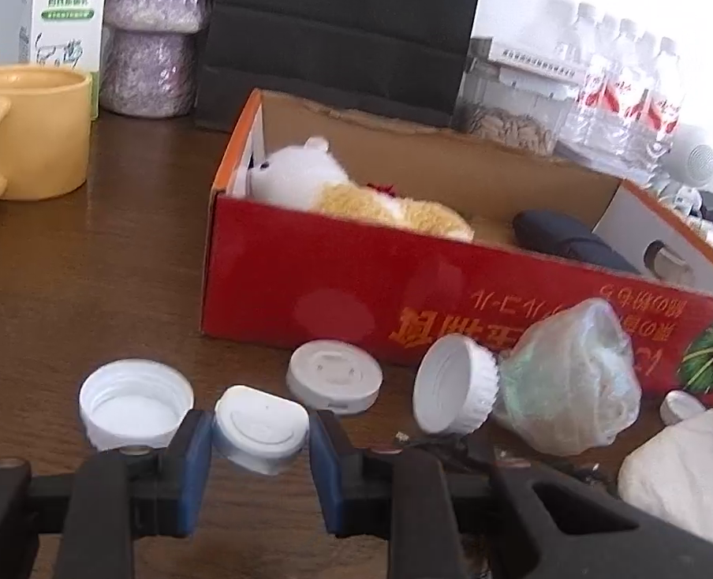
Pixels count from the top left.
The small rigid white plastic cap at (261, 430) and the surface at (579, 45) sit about 66.3 centimetres from each other.
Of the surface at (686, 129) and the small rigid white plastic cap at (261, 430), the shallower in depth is the small rigid white plastic cap at (261, 430).
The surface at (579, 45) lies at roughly 63.6 centimetres from the camera.
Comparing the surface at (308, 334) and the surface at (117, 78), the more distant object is the surface at (117, 78).
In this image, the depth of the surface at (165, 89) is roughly 55.9 centimetres.
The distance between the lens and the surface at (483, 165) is 46.9 centimetres.
